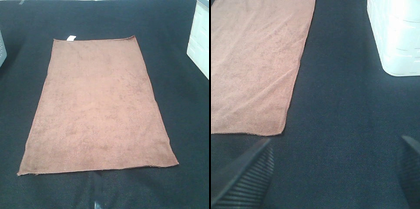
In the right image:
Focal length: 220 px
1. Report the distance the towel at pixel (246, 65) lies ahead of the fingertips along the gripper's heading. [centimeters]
38.5 centimeters.
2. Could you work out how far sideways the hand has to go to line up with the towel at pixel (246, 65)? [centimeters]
Left: 18.5 centimeters.
